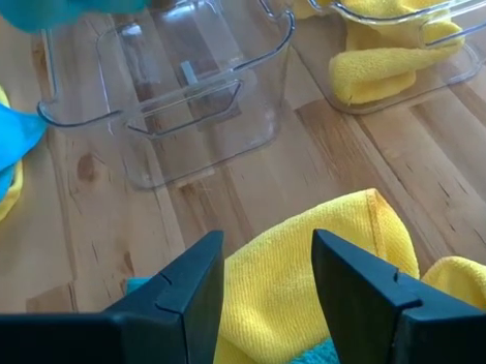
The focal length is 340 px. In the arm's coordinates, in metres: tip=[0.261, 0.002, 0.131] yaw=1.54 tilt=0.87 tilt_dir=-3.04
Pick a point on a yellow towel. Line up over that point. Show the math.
Yellow towel: at (278, 275)
Spot straight below the gripper: (284, 300)
Offset right in the picture ≈ -0.002 m
Offset up in the picture ≈ 0.015 m
Picture right, in the arm's axes = (cos(yaw), sin(yaw)) = (cos(1.54), sin(1.54)) = (0.031, 1.000)
Picture up, in the arm's axes = (-sin(yaw), cos(yaw)) = (-1.000, 0.031)
Move = offset right × picture right + offset up × picture up = -0.002 × (0.031, 1.000) + 0.015 × (-1.000, 0.031) = (-0.015, -0.002) m
Target = tip + move = (0.261, 0.002) + (-0.015, -0.002) = (0.246, 0.000) m
Length of the move = √((-0.015)² + (-0.002)²) = 0.015 m
Lined up already (within 0.02 m)? 0.015 < 0.02, so yes
